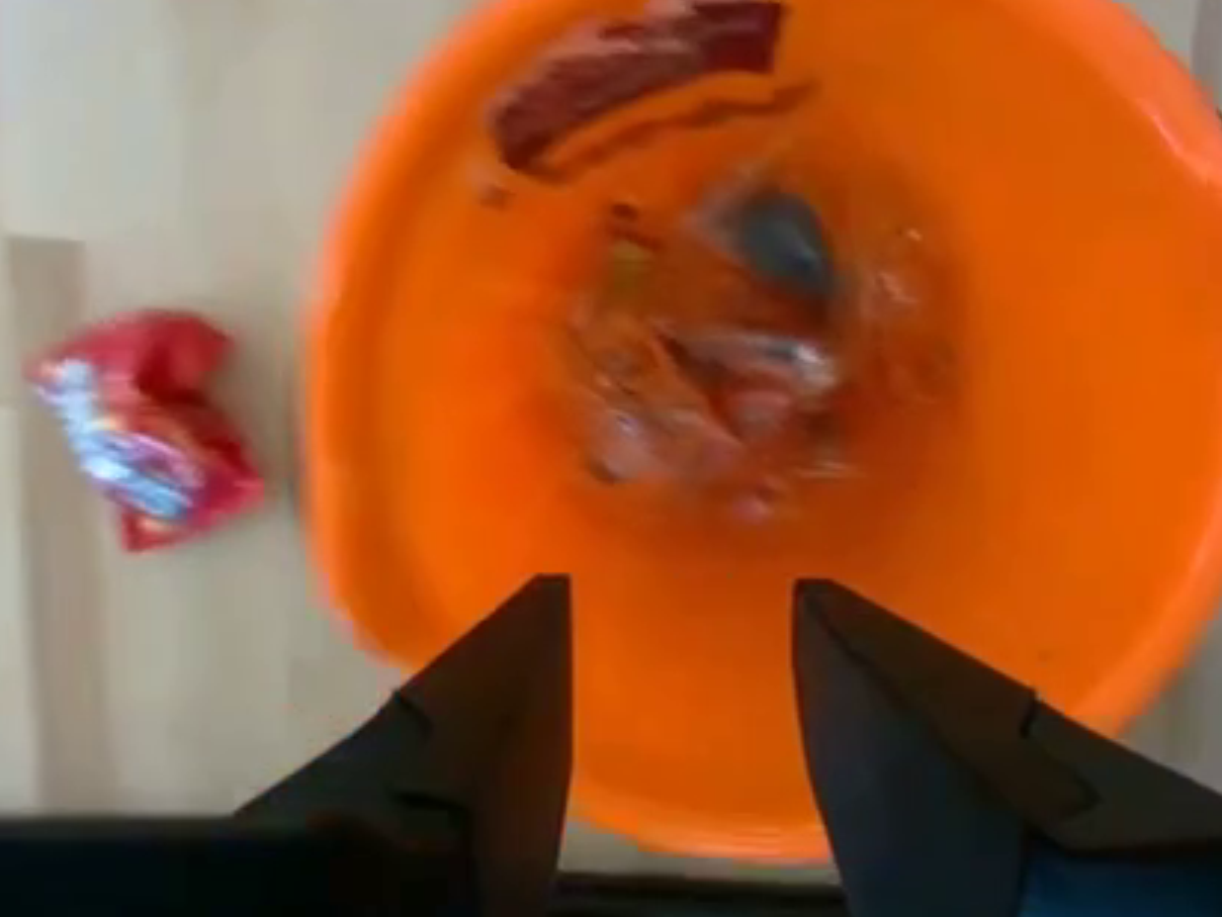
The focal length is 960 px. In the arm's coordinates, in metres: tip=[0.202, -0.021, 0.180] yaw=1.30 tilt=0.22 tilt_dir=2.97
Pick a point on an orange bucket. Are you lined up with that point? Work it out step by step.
Orange bucket: at (829, 354)
Going straight down, the gripper lands at: (651, 453)
Offset right in the image ≈ 0.047 m
Offset up in the image ≈ 0.025 m
Image right, in the arm's axes = (cos(yaw), sin(yaw)) = (cos(1.30), sin(1.30)) = (0.267, 0.964)
Image up, in the arm's axes = (-sin(yaw), cos(yaw)) = (-0.964, 0.267)
Move = offset right * image right + offset up * image up = 0.047 * (0.267, 0.964) + 0.025 * (-0.964, 0.267) = (-0.012, 0.052) m
Target = tip + move = (0.202, -0.021) + (-0.012, 0.052) = (0.190, 0.031) m
Length of the move = sqrt((-0.012)^2 + 0.052^2) = 0.053 m
Lined up (within 0.02 m)? 0.053 >= 0.02, so no
